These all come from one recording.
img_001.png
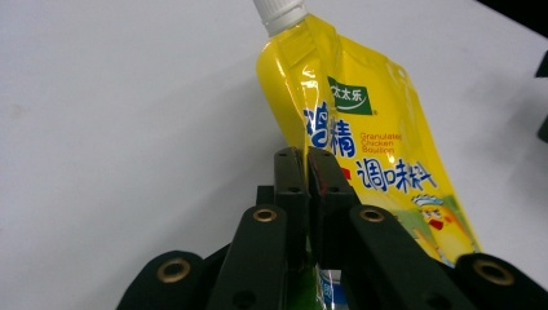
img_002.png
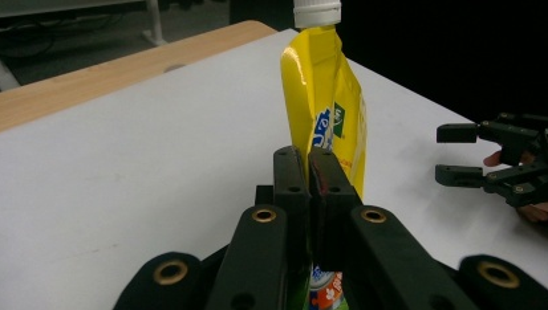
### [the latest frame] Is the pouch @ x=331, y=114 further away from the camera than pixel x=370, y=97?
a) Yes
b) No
b

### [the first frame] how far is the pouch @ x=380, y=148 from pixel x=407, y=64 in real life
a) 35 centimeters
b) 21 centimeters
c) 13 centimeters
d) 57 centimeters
c

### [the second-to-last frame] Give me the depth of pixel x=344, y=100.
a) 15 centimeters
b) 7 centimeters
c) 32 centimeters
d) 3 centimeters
a

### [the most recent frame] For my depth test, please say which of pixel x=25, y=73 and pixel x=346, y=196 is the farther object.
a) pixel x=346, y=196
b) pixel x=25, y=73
b

